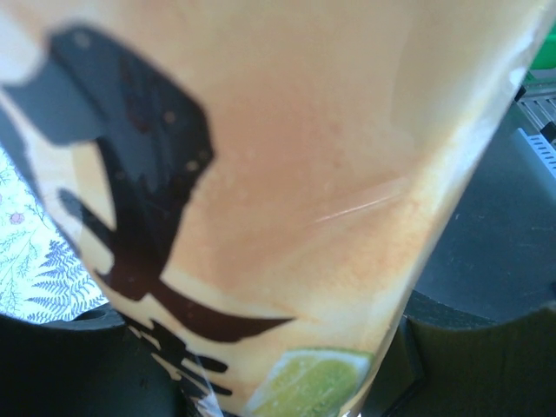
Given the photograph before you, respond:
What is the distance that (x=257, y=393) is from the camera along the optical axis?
2.90 inches

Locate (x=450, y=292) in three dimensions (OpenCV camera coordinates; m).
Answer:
(0.244, 0.115, 0.468)

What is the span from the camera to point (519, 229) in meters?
0.525

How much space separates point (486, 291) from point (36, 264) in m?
0.607

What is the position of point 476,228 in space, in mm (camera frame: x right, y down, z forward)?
(311, 30, 521)

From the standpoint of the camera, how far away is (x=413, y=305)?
3.20 inches

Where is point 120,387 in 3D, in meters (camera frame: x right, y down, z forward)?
(-0.029, 0.033, 0.063)

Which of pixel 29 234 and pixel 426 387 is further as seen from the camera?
pixel 29 234

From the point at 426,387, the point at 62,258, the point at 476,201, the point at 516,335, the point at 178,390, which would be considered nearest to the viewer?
the point at 516,335

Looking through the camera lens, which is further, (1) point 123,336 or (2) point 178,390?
(2) point 178,390

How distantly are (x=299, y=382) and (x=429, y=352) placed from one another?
28 millimetres

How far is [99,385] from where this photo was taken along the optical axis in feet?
0.187

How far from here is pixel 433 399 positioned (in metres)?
0.062

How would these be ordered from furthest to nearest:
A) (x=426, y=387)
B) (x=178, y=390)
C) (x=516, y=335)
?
(x=178, y=390) → (x=426, y=387) → (x=516, y=335)

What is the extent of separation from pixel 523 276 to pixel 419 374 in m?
0.538

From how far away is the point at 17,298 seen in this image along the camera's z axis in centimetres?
41.7

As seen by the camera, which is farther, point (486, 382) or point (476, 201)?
point (476, 201)

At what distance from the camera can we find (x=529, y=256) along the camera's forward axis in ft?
1.643

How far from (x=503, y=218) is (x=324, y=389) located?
1.897 ft

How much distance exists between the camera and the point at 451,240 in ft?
1.671

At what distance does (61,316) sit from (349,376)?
0.445 m

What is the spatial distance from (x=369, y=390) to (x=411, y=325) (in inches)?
1.14

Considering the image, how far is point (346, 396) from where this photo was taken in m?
0.078
